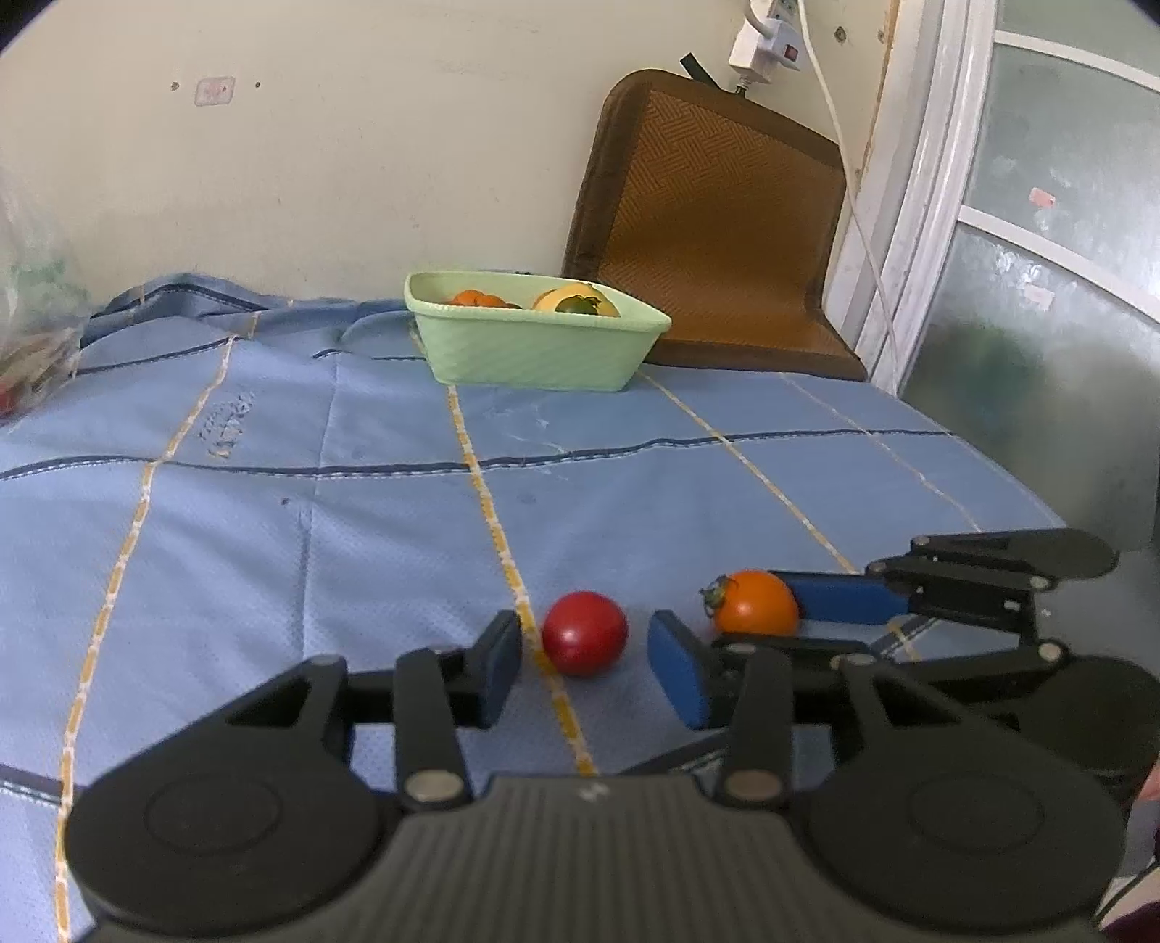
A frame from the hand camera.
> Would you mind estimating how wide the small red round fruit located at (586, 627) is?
2.5 cm
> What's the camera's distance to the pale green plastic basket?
29.8 cm
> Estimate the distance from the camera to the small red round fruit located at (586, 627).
15.0 cm
